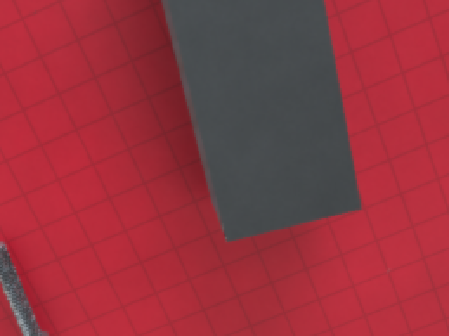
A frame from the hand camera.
<question>depth of the block at x=248, y=27</question>
<answer>~5.1 inches</answer>
<question>Which is farther from the spot the photo was taken from, the spot at x=265, y=49 or the bolt at x=21, y=305?</question>
<answer>The bolt at x=21, y=305</answer>
<question>Estimate depth: the spot at x=134, y=123.</question>
<answer>~6.5 inches</answer>
<question>Say the depth of the spot at x=184, y=189.</question>
<answer>~6.8 inches</answer>
<question>Tell me if the spot at x=320, y=106 is nearer to the camera than 2.7 inches. Reply YES or NO.</question>
<answer>NO</answer>
<question>So is the spot at x=45, y=295 further from the camera than 10 inches, would you say? Reply YES or NO.</question>
<answer>NO</answer>
